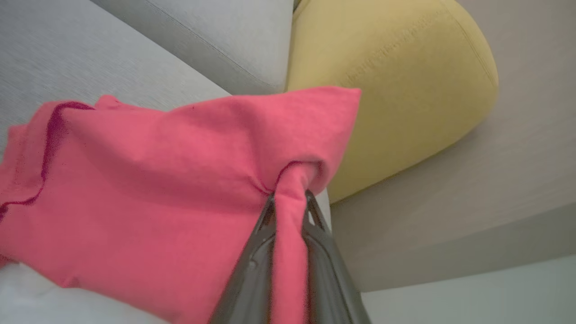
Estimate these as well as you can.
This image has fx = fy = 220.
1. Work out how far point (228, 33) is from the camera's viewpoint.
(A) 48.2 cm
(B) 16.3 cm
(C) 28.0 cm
(A)
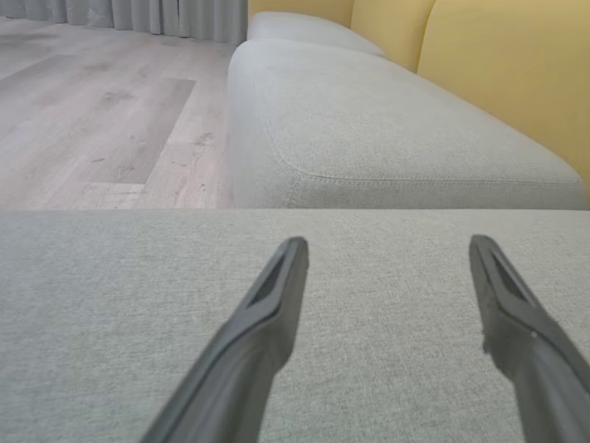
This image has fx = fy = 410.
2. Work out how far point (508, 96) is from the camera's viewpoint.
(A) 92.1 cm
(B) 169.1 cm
(A)
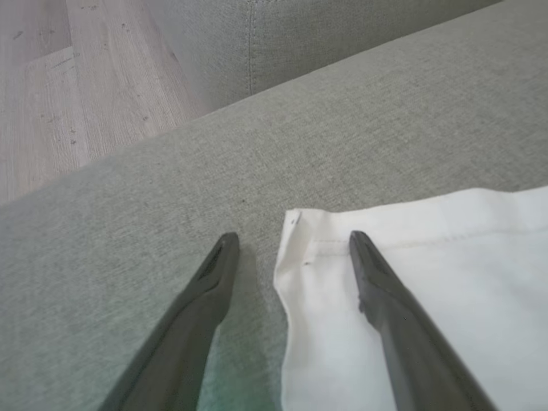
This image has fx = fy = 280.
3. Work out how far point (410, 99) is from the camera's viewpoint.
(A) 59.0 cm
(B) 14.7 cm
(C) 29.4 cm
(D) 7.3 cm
(B)
